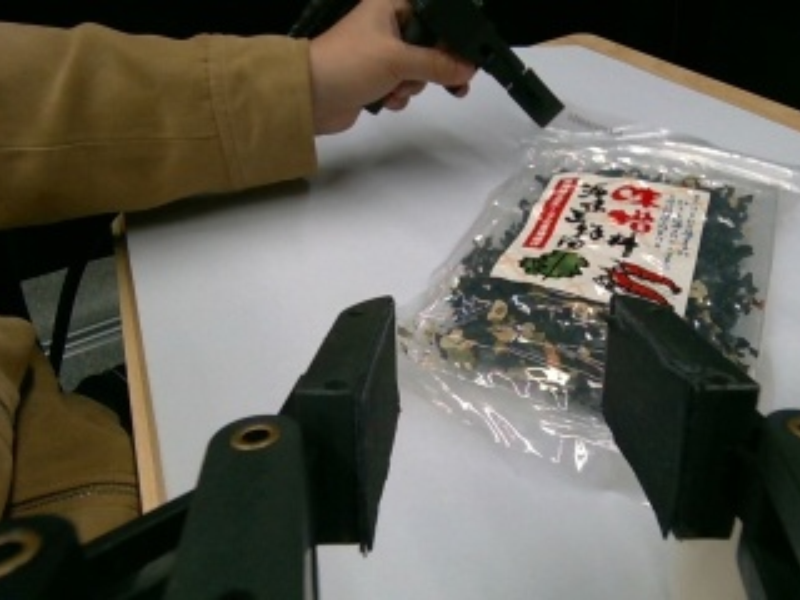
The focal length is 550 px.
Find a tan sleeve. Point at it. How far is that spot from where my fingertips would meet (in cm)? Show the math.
Where the fingertips would meet: pixel (499, 332), depth ≈ 11.2 cm
Tan sleeve: pixel (93, 118), depth ≈ 33.6 cm
Forward = object depth - fingertip depth = 33.6 - 11.2 = 22.4 cm
Right of the fingertips ≈ -23.5 cm
Down from the fingertips ≈ -12.0 cm
Total distance = √(forward² + right² + down²) = √(22.4² + (-23.5)² + (-12.0)²) = 34.6 cm
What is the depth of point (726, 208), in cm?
34.2
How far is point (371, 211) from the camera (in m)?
0.400
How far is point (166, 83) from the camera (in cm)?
34.7
